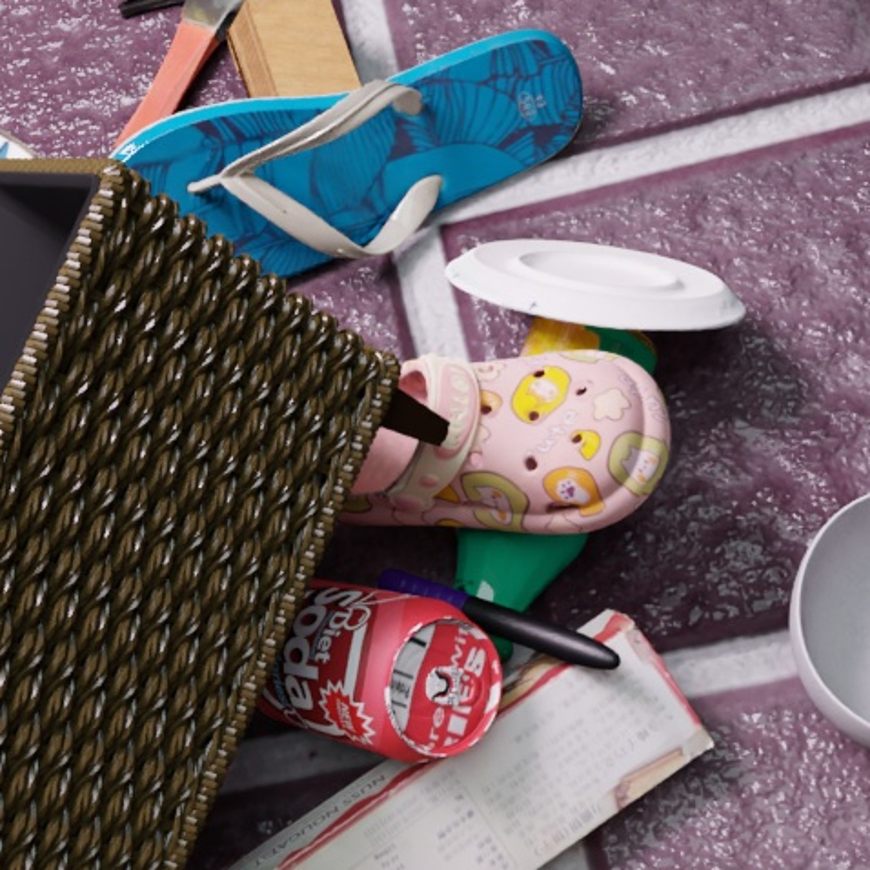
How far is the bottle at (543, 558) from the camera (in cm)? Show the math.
Edge pixels: (600, 327), (501, 604)
Real span ≈ 15.1 cm
Span in the image = √((600 − 501)² + (604 − 327)²) = 294 px
Focal length ≈ 1670 px
Distance = focal length × real span / span in the image = 1670 × 15.1 / 294 = 85.8 cm
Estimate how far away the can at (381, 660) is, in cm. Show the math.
Edge pixels: (286, 638), (498, 709)
Real span ≈ 10.8 cm
Span in the image = √((498 − 286)² + (709 − 638)²) = 224 px
Distance = focal length × real span / span in the image = 1670 × 10.8 / 224 = 80.5 cm
